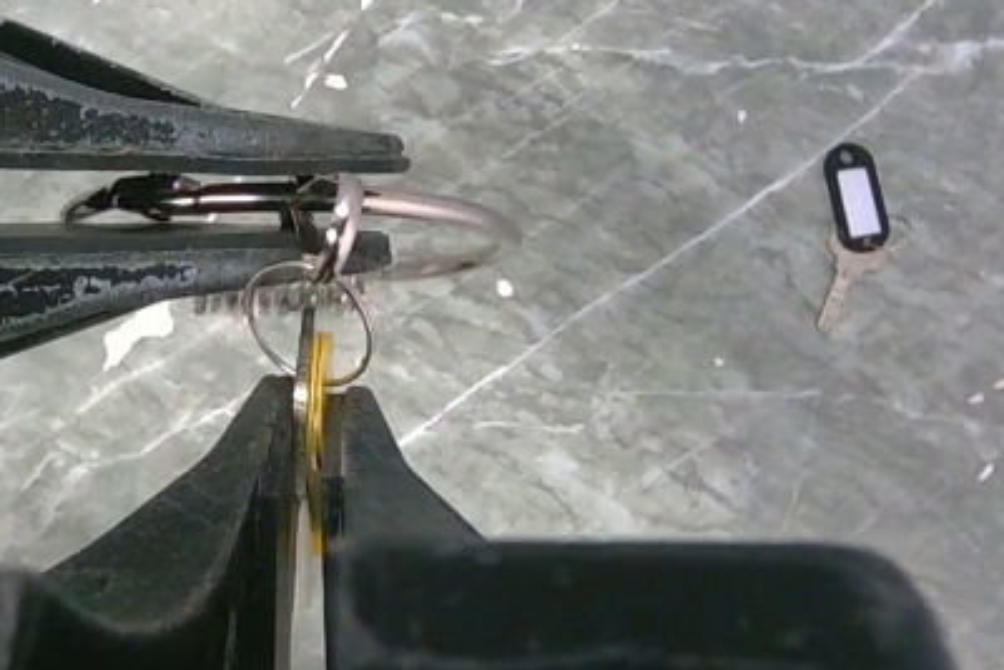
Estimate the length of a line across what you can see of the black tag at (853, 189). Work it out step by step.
Physical span ~ 4.7 cm
Edge pixels: (844, 144), (867, 249)
Span in pixels = sqrt((867 - 844)**2 + (249 - 144)**2) = 107 px
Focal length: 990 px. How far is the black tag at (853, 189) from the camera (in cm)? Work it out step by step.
Depth = focal length * physical span / span in pixels = 990 * 4.7 / 107 = 43.5 cm
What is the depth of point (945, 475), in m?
0.424
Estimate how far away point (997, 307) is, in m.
0.432
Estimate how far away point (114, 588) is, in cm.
7.4
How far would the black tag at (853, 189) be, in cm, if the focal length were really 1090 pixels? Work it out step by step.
Depth = focal length * physical span / span in pixels = 1090 * 4.7 / 107 = 47.9 cm
